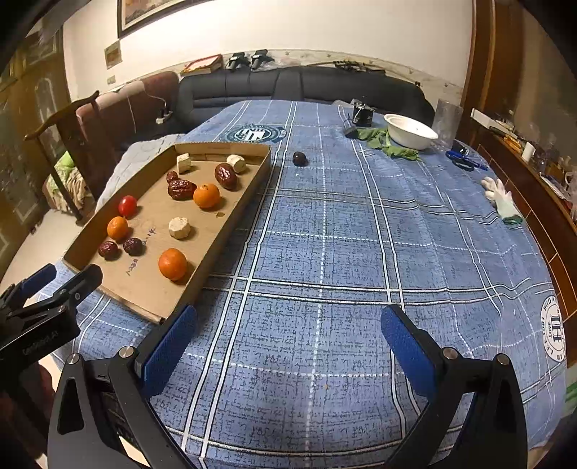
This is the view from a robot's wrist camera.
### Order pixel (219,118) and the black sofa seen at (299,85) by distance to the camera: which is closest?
pixel (219,118)

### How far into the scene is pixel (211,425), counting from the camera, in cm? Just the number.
11.3

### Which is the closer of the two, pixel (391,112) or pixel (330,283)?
pixel (330,283)

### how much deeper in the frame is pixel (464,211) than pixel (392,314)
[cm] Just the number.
20.2

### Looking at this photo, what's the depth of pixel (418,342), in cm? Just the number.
6.8

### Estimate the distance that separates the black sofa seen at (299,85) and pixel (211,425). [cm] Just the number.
150.1

